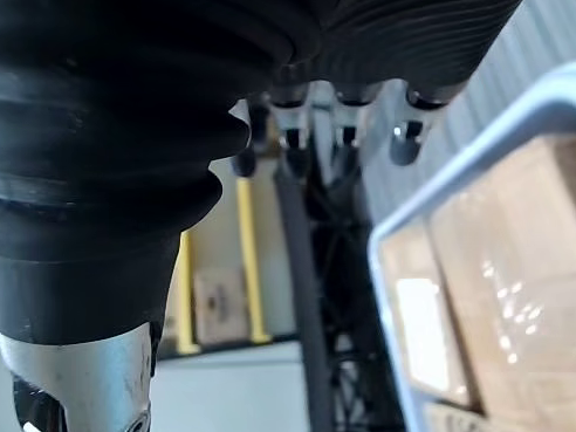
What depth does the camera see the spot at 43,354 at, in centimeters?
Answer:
About 7.0 centimeters.
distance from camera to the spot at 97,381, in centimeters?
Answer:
About 7.6 centimeters.
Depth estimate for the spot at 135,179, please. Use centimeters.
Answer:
About 5.7 centimeters.
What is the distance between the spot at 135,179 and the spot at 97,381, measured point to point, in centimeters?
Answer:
About 4.8 centimeters.
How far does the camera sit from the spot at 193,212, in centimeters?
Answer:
About 6.7 centimeters.
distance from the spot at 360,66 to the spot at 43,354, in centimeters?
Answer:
About 8.9 centimeters.
